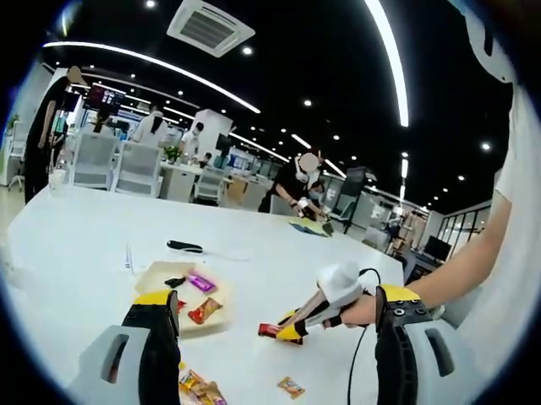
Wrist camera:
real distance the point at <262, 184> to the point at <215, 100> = 3.07m.
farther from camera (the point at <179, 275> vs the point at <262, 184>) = The point at <262, 184>.
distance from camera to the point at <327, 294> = 0.26m.
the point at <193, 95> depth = 4.34m.
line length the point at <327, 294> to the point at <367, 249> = 1.43m.
